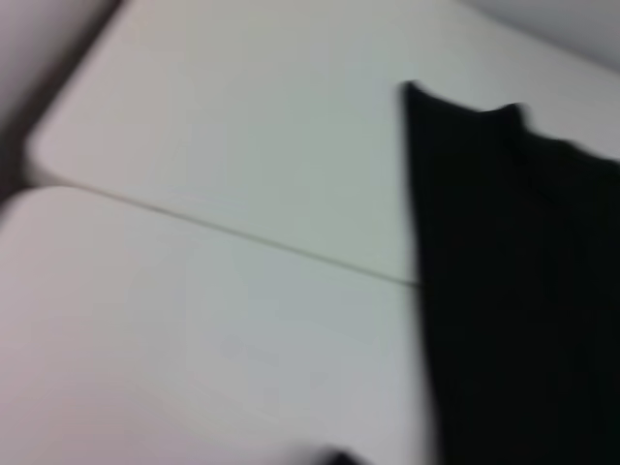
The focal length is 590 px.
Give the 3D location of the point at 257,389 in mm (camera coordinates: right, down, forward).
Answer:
(-22, 74, 281)

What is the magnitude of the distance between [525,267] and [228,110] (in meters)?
0.243

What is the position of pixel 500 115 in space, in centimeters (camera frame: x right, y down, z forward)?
(19.4, -11.8, 58.5)

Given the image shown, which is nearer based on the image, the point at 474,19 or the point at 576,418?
the point at 576,418

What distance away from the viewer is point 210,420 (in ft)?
0.861

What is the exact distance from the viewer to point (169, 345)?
0.281 meters

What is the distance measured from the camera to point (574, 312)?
1.349ft

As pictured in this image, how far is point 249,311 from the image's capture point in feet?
1.021

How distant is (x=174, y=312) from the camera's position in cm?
29.5

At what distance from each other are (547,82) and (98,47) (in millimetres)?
512

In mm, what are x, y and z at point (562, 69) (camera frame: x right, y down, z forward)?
(325, -209, 748)

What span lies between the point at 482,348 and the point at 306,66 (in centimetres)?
29.5

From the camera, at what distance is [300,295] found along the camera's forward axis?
1.088 ft

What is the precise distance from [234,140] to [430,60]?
0.308 meters

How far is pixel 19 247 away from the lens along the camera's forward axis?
0.950ft

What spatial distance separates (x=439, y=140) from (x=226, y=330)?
0.295 meters

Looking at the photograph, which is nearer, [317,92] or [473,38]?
[317,92]

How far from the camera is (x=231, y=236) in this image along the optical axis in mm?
344

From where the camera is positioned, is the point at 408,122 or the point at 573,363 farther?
the point at 408,122

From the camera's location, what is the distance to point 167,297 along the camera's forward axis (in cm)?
29.9

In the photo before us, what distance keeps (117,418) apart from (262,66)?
33.3cm

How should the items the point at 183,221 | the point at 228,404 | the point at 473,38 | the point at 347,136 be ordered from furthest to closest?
the point at 473,38
the point at 347,136
the point at 183,221
the point at 228,404

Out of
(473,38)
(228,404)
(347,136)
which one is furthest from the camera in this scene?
(473,38)
